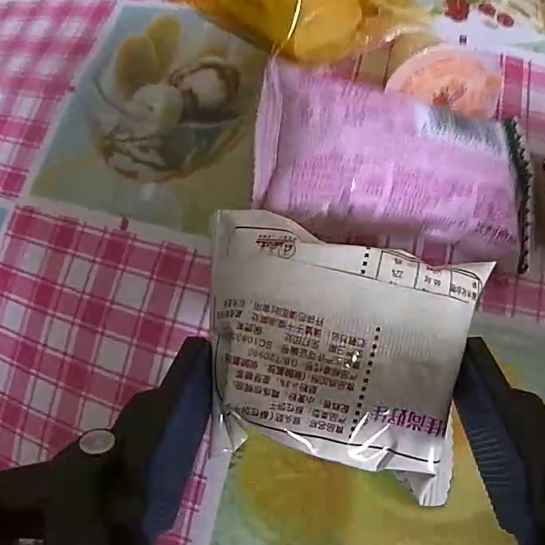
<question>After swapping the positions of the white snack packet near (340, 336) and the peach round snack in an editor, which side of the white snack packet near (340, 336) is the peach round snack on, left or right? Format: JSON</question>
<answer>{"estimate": "left"}</answer>
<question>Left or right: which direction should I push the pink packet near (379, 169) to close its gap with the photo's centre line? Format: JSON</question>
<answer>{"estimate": "left"}</answer>
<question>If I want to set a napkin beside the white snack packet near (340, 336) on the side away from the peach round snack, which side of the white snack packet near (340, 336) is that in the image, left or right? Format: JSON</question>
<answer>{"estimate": "left"}</answer>
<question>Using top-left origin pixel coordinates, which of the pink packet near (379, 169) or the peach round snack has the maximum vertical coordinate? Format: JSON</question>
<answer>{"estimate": "the pink packet"}</answer>
